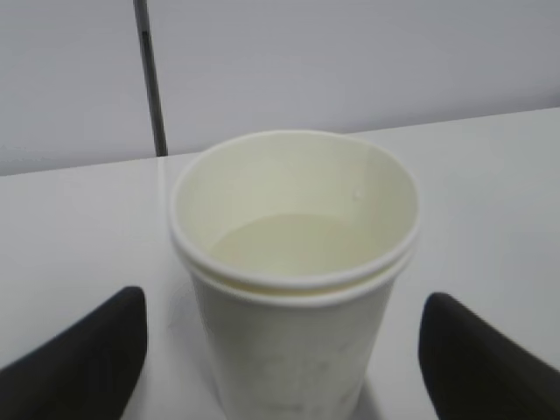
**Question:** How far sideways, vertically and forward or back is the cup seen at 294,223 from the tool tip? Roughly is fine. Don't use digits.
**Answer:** zero centimetres right, zero centimetres up, five centimetres forward

